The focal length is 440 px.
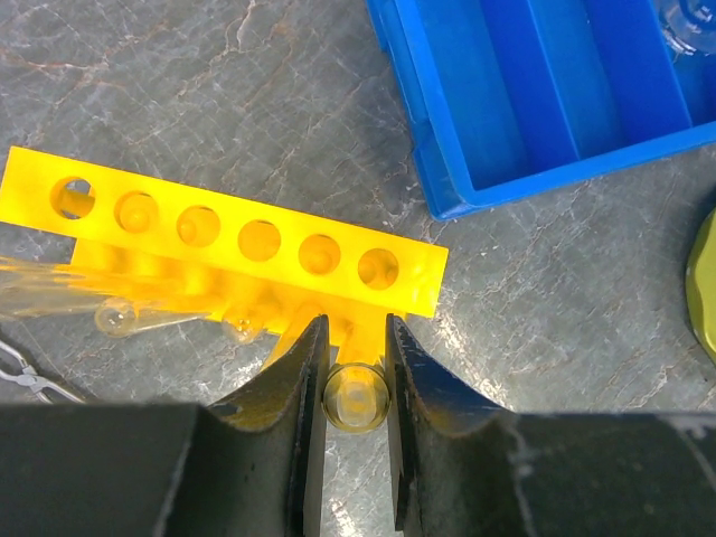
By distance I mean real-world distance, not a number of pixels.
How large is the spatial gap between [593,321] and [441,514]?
0.327 m

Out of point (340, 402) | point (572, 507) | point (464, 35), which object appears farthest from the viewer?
point (464, 35)

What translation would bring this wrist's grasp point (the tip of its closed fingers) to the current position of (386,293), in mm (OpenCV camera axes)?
(13, -6, 81)

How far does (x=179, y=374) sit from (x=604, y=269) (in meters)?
0.328

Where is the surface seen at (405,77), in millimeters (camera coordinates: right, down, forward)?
(25, -117, 265)

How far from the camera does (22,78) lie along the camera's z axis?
0.305 meters

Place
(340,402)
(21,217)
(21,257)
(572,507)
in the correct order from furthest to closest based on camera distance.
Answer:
(21,257) → (21,217) → (340,402) → (572,507)

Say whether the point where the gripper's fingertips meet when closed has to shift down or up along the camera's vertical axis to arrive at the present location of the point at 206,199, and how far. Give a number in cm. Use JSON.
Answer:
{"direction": "up", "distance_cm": 5.5}

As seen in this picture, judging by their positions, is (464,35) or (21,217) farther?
(464,35)

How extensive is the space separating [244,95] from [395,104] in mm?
112

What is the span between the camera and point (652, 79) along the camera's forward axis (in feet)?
0.984

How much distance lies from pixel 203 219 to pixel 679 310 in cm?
36.0

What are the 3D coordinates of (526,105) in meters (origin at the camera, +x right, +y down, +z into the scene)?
(0.117, -0.119, 0.315)

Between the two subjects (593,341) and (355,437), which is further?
(593,341)

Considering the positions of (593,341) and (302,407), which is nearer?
(302,407)

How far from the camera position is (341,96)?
32.6 cm

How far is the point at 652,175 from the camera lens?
34.8cm

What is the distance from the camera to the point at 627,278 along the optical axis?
0.343 meters

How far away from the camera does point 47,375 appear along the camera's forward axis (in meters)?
0.299

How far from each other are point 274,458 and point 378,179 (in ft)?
0.963

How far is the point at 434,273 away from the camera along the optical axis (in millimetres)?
232

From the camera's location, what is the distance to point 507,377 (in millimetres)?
330

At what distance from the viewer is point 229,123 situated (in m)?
0.318

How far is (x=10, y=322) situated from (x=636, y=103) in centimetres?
47.2

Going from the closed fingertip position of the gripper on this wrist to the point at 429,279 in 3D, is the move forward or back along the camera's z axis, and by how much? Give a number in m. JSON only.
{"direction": "forward", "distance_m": 0.083}

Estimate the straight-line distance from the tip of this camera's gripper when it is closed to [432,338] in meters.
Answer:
0.187

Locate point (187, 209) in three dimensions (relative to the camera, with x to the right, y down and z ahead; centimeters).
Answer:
(-9.1, -3.1, 22.4)
